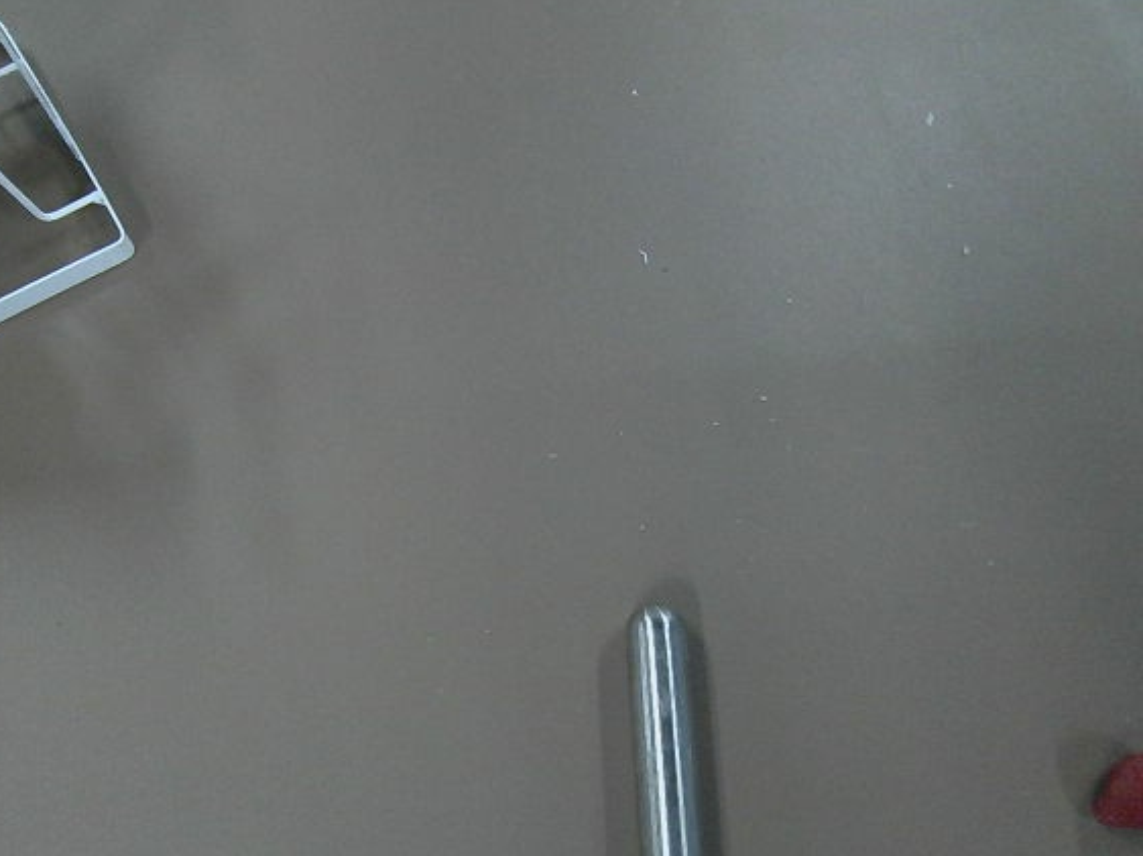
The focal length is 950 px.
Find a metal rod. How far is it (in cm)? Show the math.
Pixel: (662, 690)
Edge pixels: (640, 783), (696, 779)
Apparent size = √((696 − 640)² + (783 − 779)²) = 56 px
Physical size ≈ 2.2 cm
Distance = focal length × physical size ÷ apparent size = 950 × 2.2 ÷ 56 = 37.3 cm
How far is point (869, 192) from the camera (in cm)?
44.7
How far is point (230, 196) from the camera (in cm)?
42.4
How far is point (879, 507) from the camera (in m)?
0.41
